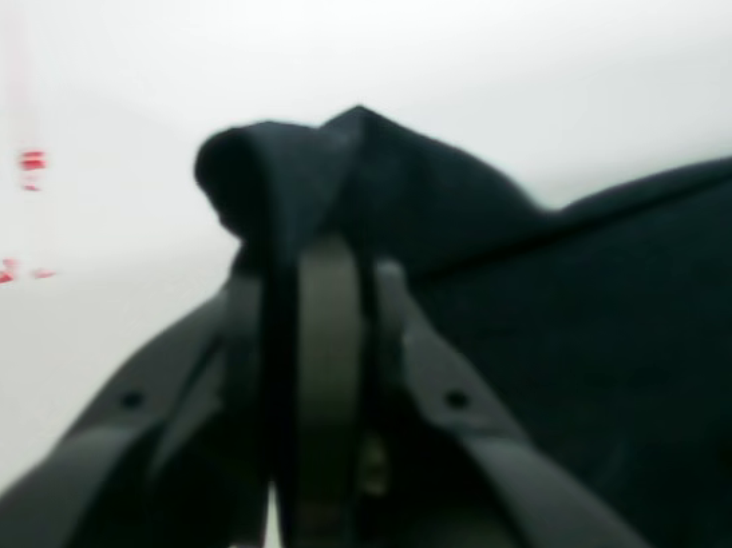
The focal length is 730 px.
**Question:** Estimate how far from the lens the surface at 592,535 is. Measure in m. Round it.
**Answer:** 0.07 m

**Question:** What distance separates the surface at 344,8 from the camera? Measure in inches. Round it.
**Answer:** 10 in

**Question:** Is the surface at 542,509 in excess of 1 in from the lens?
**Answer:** yes

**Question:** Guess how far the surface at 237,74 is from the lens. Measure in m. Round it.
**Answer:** 0.24 m

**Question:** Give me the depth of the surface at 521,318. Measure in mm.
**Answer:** 195 mm

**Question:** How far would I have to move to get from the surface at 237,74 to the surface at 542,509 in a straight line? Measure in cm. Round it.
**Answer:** 20 cm

